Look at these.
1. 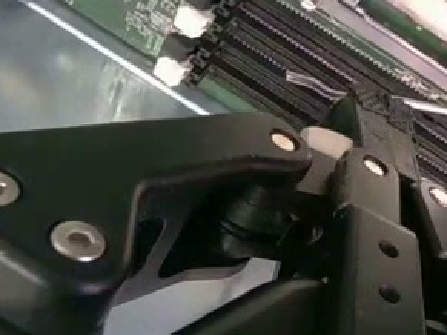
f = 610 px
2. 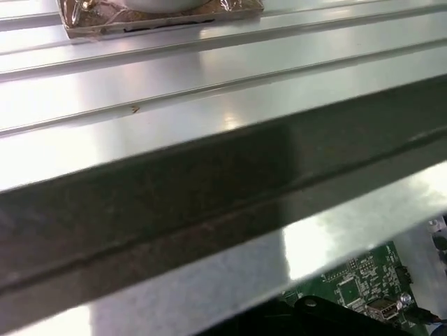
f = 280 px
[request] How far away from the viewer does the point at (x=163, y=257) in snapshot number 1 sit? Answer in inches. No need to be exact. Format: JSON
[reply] {"result_in": 4}
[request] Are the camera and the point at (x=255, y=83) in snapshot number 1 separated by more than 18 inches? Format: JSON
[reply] {"result": false}
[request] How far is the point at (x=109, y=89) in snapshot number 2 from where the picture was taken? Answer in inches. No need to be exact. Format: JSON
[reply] {"result_in": 8}
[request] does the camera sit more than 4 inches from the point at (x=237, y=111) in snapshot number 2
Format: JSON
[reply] {"result": true}
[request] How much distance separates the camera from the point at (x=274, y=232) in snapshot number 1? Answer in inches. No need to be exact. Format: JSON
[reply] {"result_in": 4}
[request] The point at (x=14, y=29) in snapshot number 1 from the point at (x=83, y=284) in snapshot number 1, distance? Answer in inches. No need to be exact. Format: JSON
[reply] {"result_in": 6}
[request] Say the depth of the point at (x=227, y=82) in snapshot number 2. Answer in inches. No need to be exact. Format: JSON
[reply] {"result_in": 9}
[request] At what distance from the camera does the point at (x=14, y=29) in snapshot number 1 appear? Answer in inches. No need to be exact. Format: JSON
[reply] {"result_in": 8}
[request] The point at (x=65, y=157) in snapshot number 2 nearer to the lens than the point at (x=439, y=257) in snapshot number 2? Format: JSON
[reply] {"result": true}
